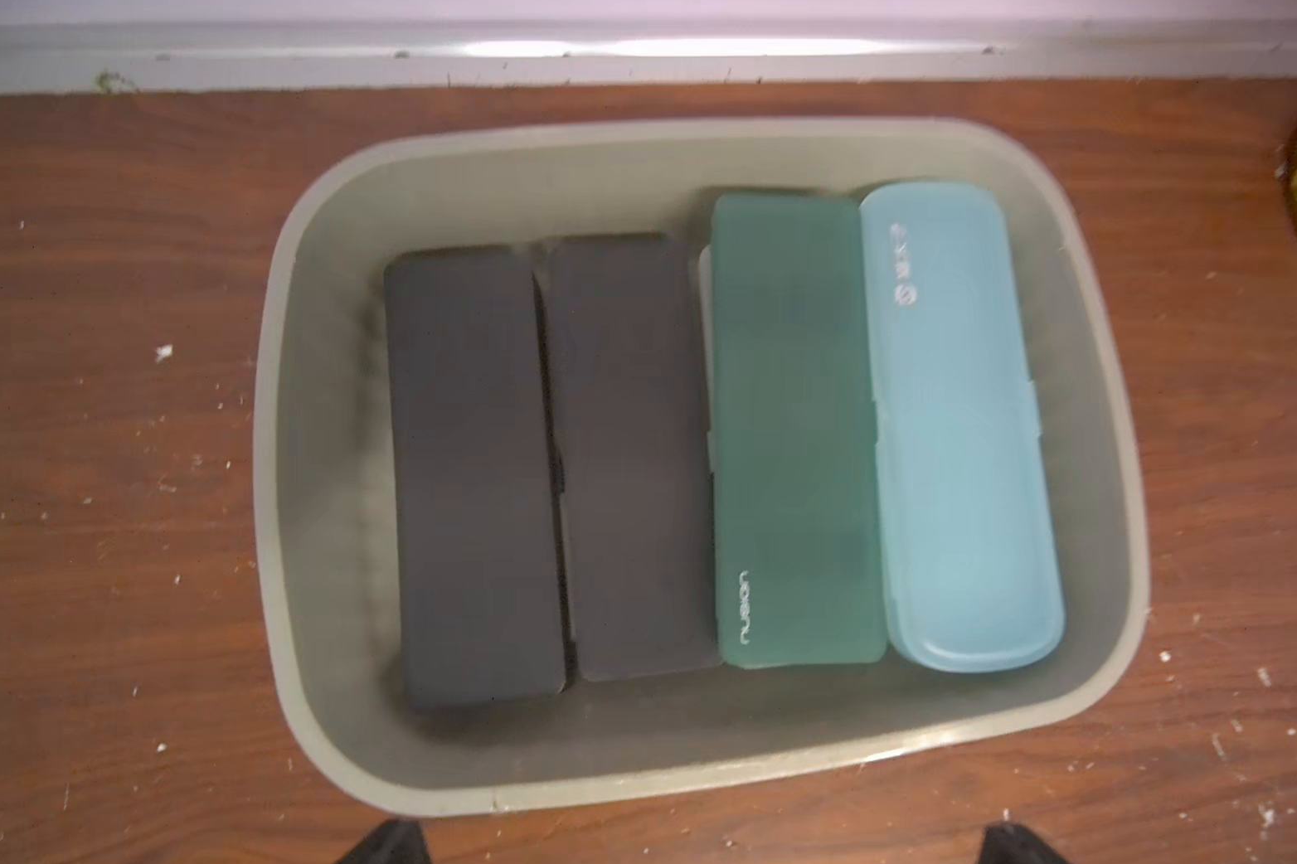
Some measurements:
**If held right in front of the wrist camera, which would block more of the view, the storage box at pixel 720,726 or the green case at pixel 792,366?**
the storage box

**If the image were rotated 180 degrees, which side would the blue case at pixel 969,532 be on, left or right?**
left

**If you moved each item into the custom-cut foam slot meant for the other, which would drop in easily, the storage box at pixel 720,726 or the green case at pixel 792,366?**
the green case

